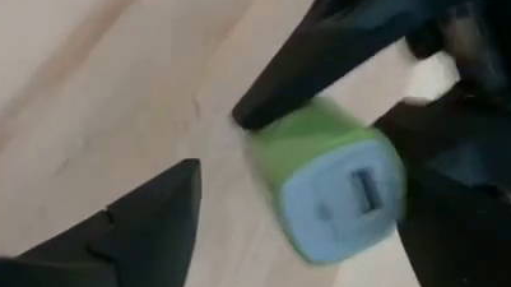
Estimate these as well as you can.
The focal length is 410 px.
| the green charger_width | 2.8 cm |
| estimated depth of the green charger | 8.2 cm |
